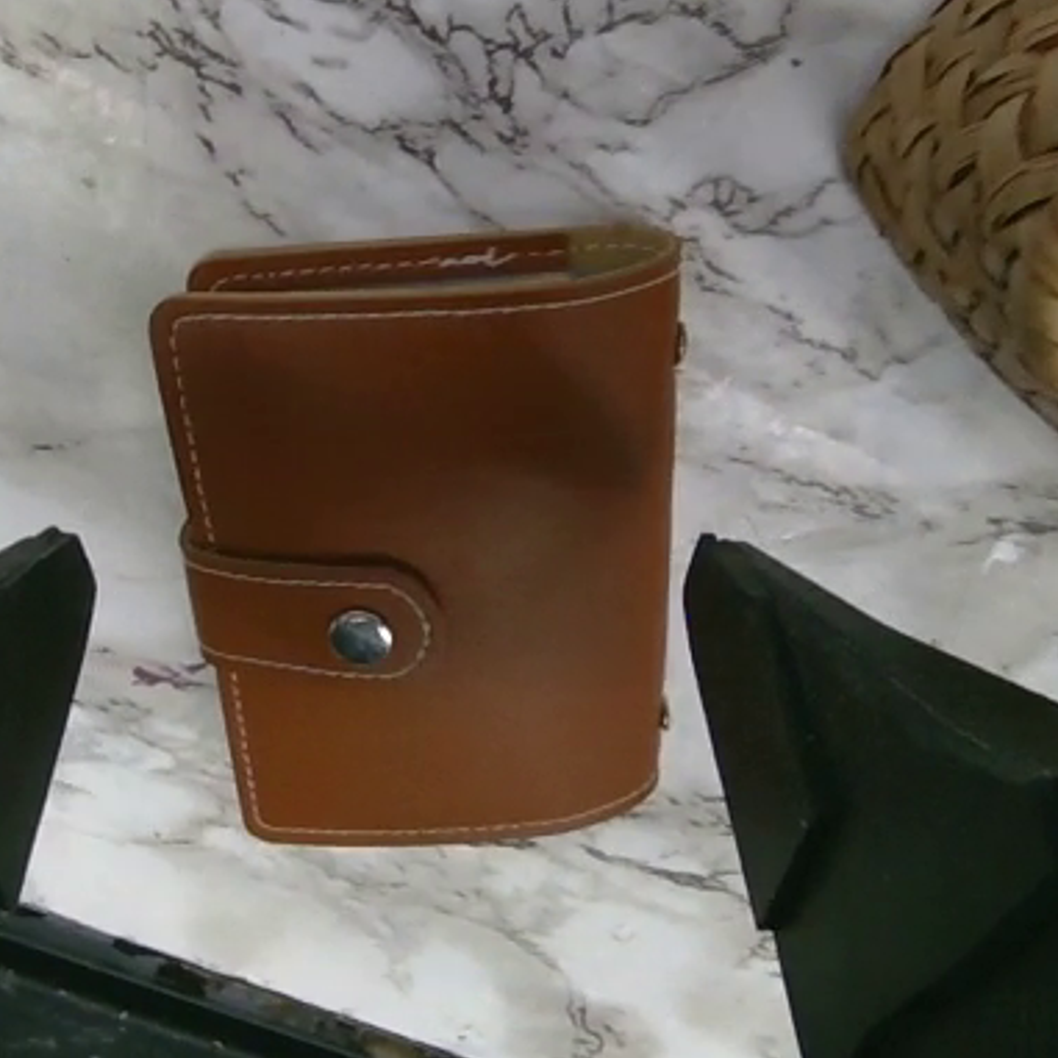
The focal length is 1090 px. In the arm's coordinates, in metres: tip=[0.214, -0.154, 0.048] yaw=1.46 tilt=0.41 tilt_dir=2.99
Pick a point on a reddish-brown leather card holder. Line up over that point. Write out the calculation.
Reddish-brown leather card holder: at (420, 426)
Spot straight below the gripper: (386, 526)
Error right in the picture ≈ 0.005 m
Error up in the picture ≈ 0.016 m
Picture right, in the arm's axes = (cos(yaw), sin(yaw)) = (cos(1.46), sin(1.46)) = (0.111, 0.994)
Picture up, in the arm's axes = (-sin(yaw), cos(yaw)) = (-0.994, 0.111)
Move = error right × picture right + error up × picture up = 0.005 × (0.111, 0.994) + 0.016 × (-0.994, 0.111) = (-0.015, 0.007) m
Target = tip + move = (0.214, -0.154) + (-0.015, 0.007) = (0.199, -0.147) m
Distance to move = √((-0.015)² + 0.007²) = 0.017 m
Lined up before moving (within 0.02 m)? 0.017 < 0.02, so yes
